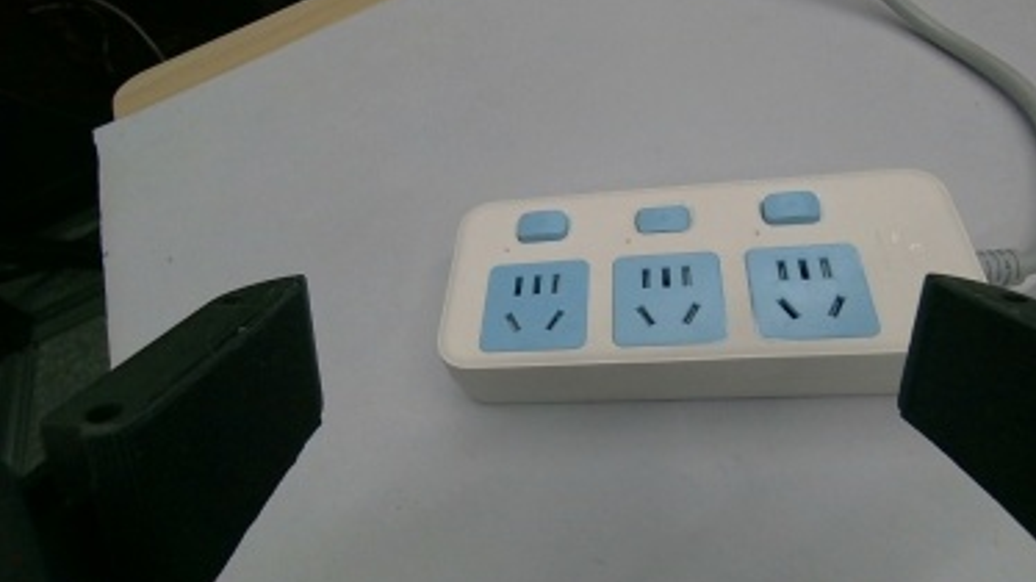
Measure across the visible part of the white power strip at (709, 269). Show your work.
Actual size ≈ 7.4 cm
Opposite edges: (707, 186), (714, 396)
Apparent size = √((714 − 707)² + (396 − 186)²) = 210 px
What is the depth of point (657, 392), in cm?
19.3
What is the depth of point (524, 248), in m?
0.212
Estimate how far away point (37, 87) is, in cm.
143.1
